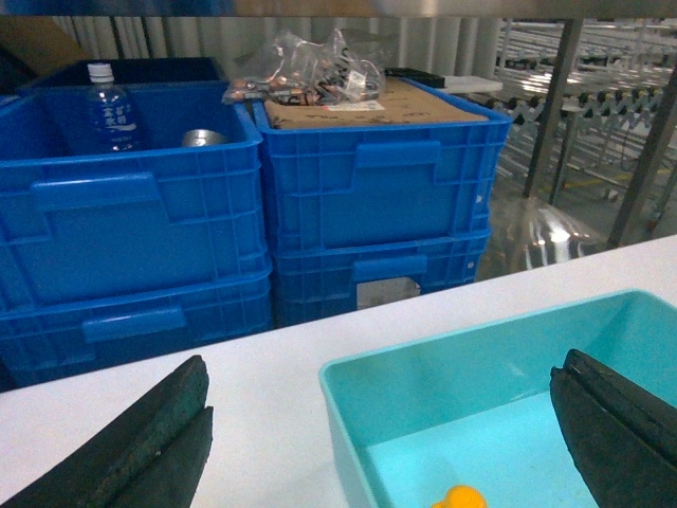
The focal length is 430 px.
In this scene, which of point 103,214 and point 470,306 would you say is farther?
point 470,306

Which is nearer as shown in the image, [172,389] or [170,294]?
[172,389]

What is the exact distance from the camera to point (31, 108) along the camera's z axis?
0.65 m

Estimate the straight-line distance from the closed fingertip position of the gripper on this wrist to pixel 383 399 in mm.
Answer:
261

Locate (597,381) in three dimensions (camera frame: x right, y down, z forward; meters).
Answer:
(0.051, 0.024, 0.088)

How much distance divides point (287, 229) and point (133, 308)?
0.650 ft

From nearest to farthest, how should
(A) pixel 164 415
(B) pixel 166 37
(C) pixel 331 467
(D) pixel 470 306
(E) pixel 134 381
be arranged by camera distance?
1. (A) pixel 164 415
2. (C) pixel 331 467
3. (E) pixel 134 381
4. (D) pixel 470 306
5. (B) pixel 166 37

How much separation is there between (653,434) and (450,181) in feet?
1.69

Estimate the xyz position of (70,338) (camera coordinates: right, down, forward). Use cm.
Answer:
(-31.0, 8.2, 47.7)

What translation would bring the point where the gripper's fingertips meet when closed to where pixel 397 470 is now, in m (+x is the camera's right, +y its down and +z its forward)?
(0.031, 0.145, 0.247)

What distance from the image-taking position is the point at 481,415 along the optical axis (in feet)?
1.28

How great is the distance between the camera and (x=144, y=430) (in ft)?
0.24

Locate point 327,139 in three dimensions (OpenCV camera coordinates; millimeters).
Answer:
(-24, -144, 492)

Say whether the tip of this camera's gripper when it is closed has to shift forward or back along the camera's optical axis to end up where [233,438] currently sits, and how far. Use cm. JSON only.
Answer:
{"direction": "forward", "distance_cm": 27.9}

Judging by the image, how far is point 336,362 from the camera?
1.011ft

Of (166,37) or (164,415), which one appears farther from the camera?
(166,37)

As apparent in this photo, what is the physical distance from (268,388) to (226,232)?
0.18m

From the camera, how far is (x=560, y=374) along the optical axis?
104 mm

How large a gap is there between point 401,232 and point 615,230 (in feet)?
3.14

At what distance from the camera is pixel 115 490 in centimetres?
6.7

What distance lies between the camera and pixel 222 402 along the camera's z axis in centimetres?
41.1

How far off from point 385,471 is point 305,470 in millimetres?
65

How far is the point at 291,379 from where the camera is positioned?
437 millimetres

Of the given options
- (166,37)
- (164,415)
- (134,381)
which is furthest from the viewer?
(166,37)

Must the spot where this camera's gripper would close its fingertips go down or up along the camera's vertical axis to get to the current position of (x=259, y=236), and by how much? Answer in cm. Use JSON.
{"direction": "up", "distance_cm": 5.5}

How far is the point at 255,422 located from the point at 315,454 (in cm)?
6.7

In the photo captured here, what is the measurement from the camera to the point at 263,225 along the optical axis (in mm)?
517
